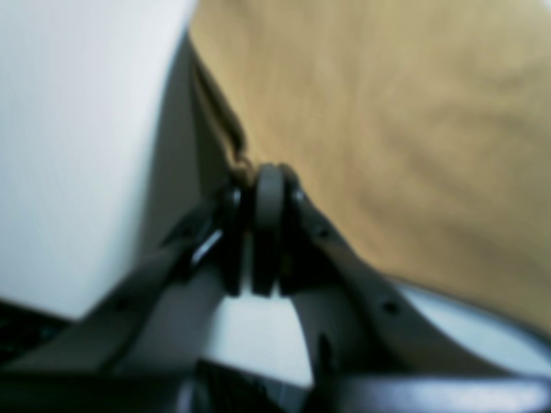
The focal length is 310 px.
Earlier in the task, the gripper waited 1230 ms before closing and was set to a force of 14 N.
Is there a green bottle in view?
No, there is no green bottle in view.
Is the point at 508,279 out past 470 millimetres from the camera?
No.
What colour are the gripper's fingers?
Black
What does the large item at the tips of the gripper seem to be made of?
Fabric
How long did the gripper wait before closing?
The gripper waited 1230 ms before closing.
